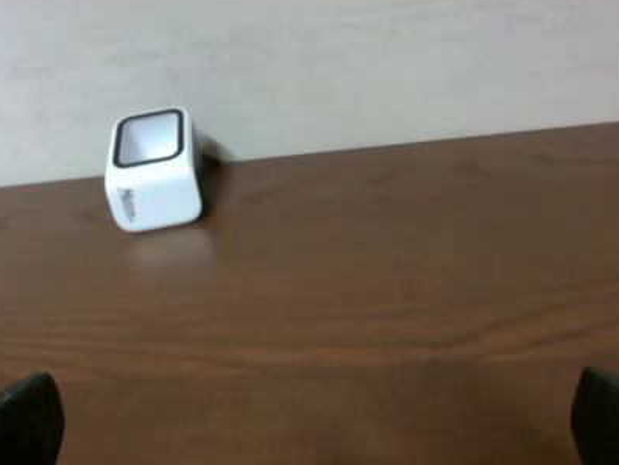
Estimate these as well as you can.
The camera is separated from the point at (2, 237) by 54.1 cm.
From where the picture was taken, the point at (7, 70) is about 59.0 cm away.
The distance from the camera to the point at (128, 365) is 34.7 cm.
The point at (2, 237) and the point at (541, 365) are 53.2 cm apart.
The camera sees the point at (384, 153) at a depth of 57.2 cm.
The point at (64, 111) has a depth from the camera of 61.0 cm.
